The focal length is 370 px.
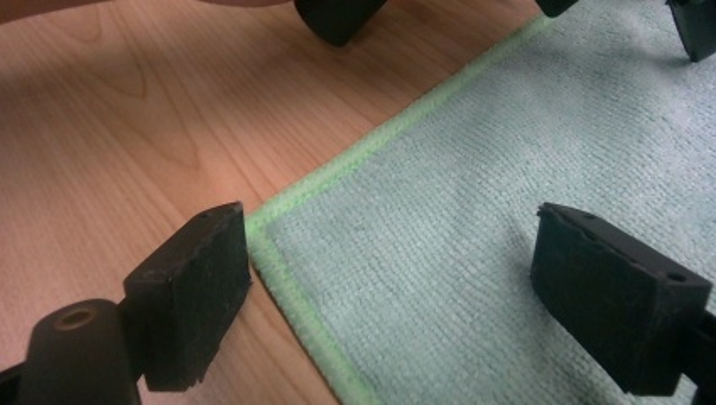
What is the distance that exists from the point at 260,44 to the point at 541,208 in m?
0.120

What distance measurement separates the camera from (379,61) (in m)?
0.141

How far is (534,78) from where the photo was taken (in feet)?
0.452

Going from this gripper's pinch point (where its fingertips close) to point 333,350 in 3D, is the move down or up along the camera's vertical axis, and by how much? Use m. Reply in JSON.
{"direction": "down", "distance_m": 0.031}

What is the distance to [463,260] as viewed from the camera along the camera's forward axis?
0.343ft

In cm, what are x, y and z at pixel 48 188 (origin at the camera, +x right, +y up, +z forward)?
(-9.7, 0.4, 11.5)

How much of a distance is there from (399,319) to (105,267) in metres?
0.083

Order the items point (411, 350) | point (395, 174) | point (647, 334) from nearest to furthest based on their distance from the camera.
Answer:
point (647, 334), point (411, 350), point (395, 174)

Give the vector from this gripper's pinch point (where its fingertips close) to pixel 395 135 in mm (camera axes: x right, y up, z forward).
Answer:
(4, 29, 12)

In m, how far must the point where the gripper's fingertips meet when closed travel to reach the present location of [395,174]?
0.017

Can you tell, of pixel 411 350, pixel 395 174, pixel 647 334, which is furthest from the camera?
pixel 395 174

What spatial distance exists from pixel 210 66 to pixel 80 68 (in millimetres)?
50

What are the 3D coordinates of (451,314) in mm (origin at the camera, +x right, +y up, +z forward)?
(25, -30, 98)

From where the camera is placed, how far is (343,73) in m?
0.138

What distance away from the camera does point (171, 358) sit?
0.061m

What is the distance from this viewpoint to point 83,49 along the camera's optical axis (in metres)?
0.143

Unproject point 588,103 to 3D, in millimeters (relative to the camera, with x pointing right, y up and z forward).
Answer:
(84, 36, 132)

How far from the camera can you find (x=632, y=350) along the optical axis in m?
0.063

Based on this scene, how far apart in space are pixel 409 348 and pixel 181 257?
0.060 meters

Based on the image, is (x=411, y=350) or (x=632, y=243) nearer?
(x=632, y=243)

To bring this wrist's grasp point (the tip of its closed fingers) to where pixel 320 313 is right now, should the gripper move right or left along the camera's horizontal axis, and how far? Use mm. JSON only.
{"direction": "left", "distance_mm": 19}

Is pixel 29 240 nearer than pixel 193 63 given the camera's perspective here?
Yes

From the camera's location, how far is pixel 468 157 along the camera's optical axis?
12.1 centimetres

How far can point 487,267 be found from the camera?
0.340ft

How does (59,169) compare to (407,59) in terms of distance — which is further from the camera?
(407,59)

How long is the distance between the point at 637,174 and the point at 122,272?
160mm

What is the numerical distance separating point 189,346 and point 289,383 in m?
0.036
